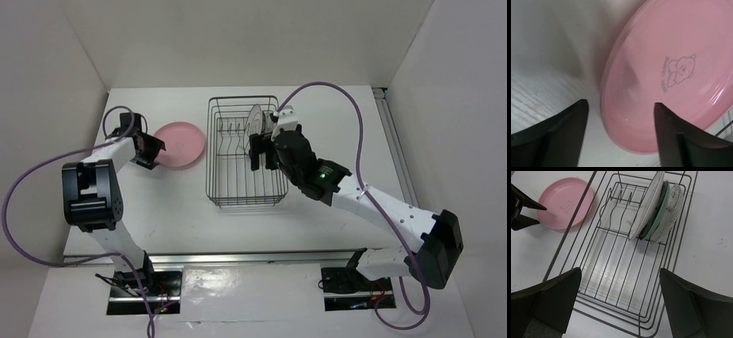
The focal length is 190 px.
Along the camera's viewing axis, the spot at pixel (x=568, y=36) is 0.137 m out.
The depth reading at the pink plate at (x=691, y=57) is 0.196 m.
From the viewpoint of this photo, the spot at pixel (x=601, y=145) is 0.216 m away.
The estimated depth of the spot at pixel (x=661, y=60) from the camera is 0.180 m.
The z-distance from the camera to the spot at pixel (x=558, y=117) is 0.107 m.
